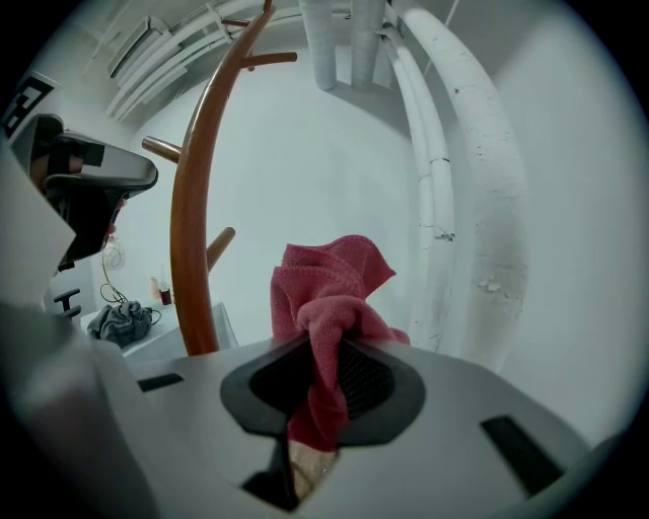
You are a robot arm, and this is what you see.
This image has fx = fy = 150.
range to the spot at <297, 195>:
62 centimeters.
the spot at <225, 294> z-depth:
66 centimeters.
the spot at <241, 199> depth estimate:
64 centimeters.
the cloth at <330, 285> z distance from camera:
10 centimeters.
